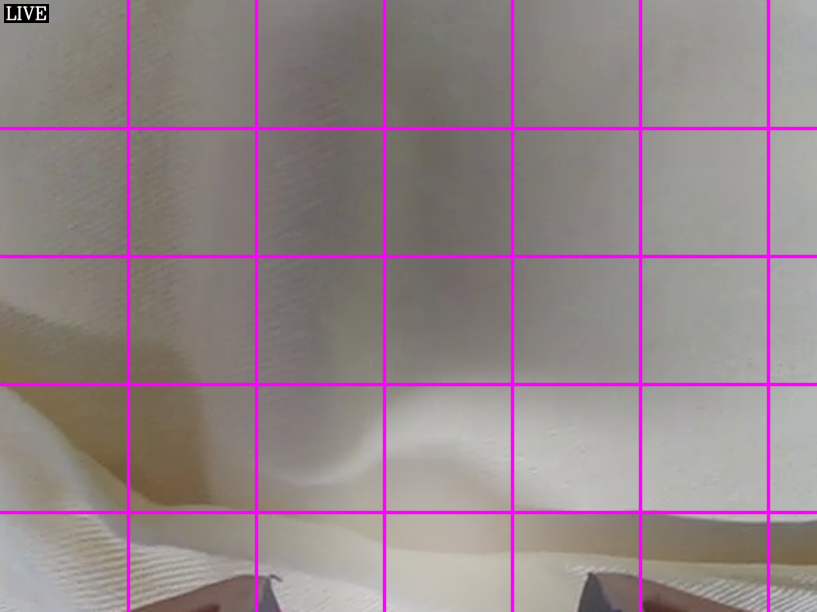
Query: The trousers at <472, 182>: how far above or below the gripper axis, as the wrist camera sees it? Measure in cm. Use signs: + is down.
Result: -3.9
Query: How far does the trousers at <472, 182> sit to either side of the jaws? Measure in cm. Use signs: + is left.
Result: -0.3
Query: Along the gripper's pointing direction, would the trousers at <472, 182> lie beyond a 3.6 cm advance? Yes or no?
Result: yes
